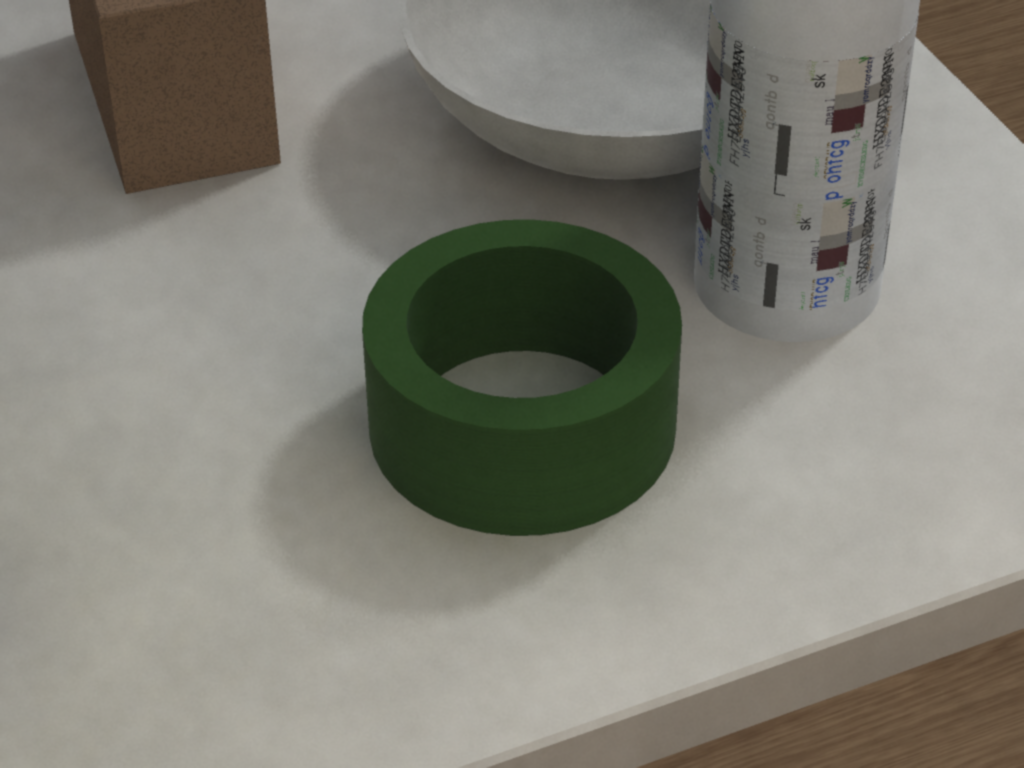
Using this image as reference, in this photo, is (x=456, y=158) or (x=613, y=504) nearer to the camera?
(x=613, y=504)

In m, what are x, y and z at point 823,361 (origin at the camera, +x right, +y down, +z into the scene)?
(0.110, -0.008, 0.807)

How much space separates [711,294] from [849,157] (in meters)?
0.084

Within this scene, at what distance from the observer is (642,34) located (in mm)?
948

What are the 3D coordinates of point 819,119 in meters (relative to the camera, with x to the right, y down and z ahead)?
(0.101, -0.087, 0.748)

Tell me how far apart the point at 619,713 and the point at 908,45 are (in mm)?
239

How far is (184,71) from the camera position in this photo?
85.1cm

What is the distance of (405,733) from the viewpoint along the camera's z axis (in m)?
0.686

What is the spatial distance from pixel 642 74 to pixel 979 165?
0.141 m

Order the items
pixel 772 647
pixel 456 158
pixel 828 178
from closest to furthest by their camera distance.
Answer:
pixel 772 647 → pixel 828 178 → pixel 456 158

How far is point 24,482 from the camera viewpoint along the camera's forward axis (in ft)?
2.510

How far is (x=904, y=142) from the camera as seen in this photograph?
901 mm

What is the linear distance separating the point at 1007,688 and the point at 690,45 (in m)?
0.931

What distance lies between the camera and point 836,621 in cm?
71.7

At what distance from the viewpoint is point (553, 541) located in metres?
0.743

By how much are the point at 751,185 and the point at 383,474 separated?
15.8 centimetres

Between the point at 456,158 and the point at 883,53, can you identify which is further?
the point at 456,158

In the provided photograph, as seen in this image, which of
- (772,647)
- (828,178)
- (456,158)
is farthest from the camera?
(456,158)

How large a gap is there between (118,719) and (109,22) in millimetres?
271

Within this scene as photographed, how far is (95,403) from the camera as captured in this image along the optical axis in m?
0.793

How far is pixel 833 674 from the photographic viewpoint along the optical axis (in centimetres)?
72.3

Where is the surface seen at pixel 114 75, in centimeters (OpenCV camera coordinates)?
(-14.6, -11.4, 84.3)
